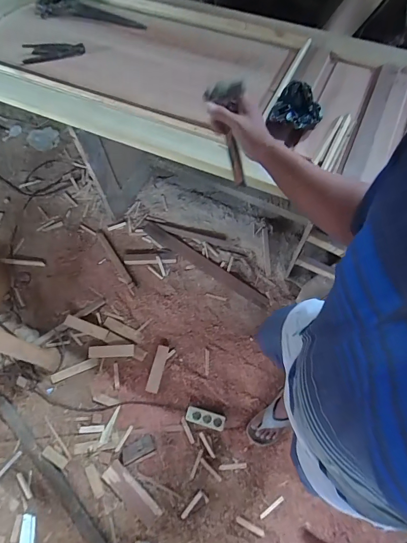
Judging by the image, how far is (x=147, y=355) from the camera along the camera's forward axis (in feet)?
5.060

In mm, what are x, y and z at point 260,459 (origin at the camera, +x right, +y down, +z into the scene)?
(236, 781, 1364)

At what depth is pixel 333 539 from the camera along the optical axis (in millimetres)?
1227

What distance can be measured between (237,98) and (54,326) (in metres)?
1.333

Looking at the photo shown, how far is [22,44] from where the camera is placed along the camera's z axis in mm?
1240

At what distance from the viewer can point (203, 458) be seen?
1.361m

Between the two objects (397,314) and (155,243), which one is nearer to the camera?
(397,314)

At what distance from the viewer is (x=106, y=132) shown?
105.0 cm

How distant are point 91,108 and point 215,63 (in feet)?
1.593

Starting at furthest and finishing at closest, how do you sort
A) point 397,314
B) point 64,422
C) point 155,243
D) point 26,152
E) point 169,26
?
1. point 26,152
2. point 155,243
3. point 64,422
4. point 169,26
5. point 397,314

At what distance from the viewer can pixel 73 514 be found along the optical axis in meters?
1.275

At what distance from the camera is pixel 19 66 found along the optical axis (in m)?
1.193

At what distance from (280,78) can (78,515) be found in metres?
1.788

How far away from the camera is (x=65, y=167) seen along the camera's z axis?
2.034 metres

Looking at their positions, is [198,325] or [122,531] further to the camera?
[198,325]

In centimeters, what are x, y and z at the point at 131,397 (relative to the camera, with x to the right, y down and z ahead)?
(-31.7, 55.6, 145.4)

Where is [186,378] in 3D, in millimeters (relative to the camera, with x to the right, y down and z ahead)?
(-77, 485, 1490)

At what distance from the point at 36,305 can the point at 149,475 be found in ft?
3.162

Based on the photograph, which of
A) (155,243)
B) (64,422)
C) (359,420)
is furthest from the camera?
(155,243)

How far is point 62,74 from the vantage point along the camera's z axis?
117.5 cm

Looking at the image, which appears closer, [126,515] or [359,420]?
[359,420]

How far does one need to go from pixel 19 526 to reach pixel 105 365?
64.8 cm

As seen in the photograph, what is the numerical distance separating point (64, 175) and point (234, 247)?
113.2cm
